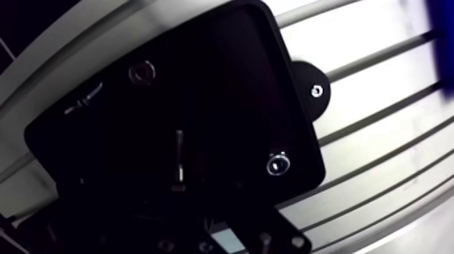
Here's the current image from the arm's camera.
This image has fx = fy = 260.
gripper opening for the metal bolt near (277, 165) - 17 millimetres
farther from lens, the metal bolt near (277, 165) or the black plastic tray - the metal bolt
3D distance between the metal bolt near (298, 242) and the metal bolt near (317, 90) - 108 millimetres
